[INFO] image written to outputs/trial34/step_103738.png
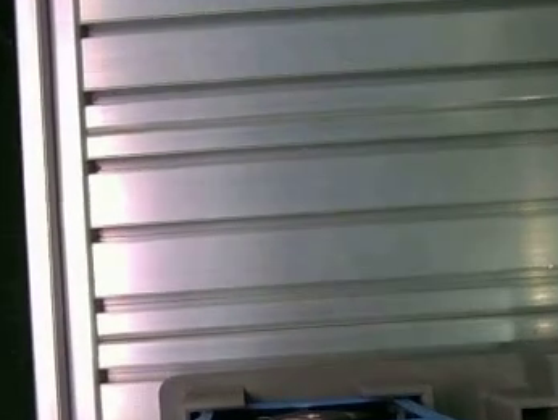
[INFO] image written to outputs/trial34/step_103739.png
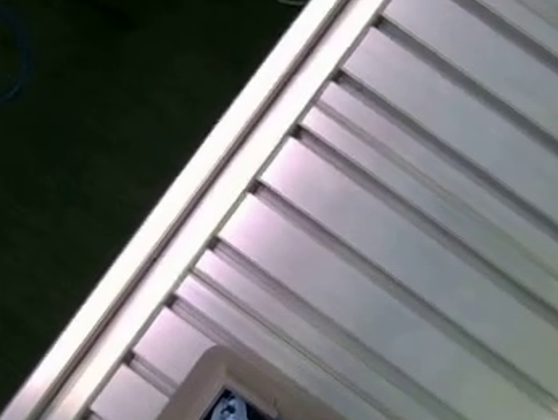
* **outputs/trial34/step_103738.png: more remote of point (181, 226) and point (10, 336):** Point (10, 336).
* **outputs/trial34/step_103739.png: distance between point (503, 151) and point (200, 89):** 0.89 m.
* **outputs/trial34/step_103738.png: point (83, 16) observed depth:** 0.38 m.
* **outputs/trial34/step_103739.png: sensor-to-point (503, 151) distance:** 0.38 m.
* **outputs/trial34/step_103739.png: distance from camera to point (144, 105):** 1.19 m.
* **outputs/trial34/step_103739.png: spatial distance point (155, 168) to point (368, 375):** 0.88 m.
